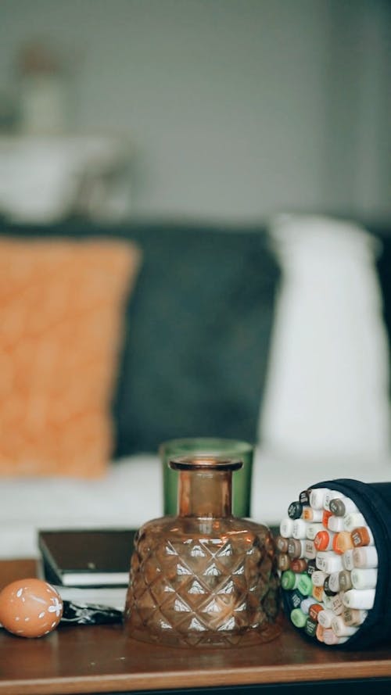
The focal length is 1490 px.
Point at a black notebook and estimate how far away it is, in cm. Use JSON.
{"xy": [87, 557], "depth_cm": 136.3}
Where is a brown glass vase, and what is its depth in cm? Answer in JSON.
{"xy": [202, 567], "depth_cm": 120.7}
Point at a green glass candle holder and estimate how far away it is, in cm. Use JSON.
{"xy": [213, 450], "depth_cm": 143.6}
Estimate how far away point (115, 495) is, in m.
1.862
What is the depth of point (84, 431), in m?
1.982
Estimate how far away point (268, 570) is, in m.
1.238
